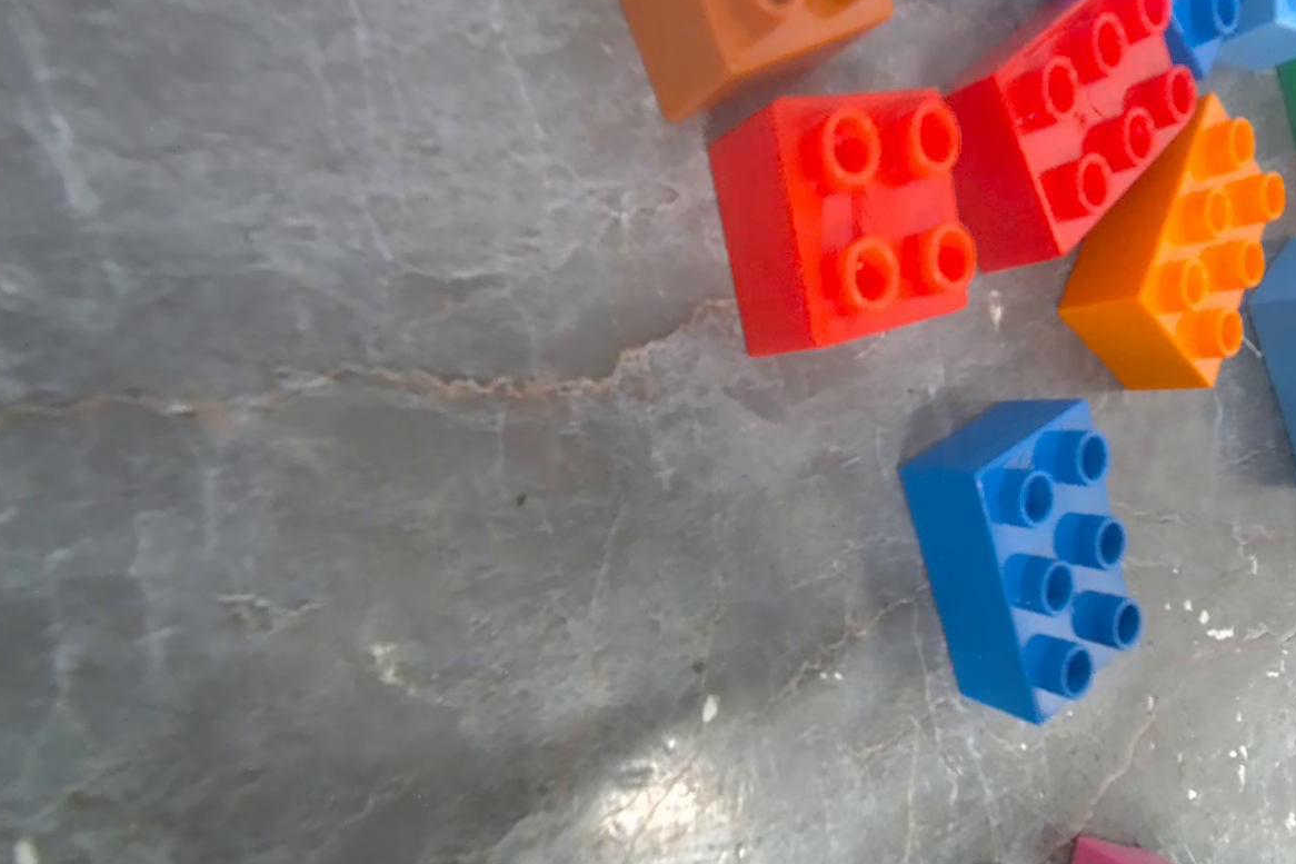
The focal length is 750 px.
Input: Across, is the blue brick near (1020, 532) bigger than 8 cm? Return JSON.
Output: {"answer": false}
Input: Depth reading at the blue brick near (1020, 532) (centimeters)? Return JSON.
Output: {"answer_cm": 13.1}
